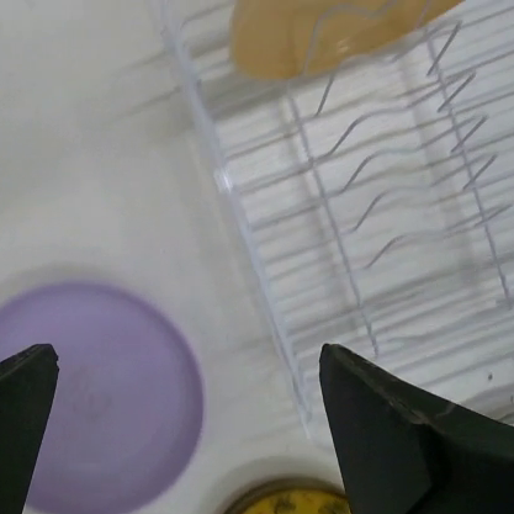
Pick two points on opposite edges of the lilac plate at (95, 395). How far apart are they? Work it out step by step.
True span ≈ 20.7 cm
Edges: (38, 287), (148, 503)
Span in pixels = √((148 − 38)² + (503 − 287)²) = 242 px
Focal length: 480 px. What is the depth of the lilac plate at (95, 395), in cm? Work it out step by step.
Distance from the camera = focal length × true span ÷ span in pixels = 480 × 20.7 ÷ 242 = 41.1 cm
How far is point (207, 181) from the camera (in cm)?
38.2
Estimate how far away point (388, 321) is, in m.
0.40
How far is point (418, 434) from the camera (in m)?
0.08
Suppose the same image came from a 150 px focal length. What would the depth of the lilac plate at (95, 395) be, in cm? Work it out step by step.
Distance from the camera = focal length × true span ÷ span in pixels = 150 × 20.7 ÷ 242 = 12.8 cm
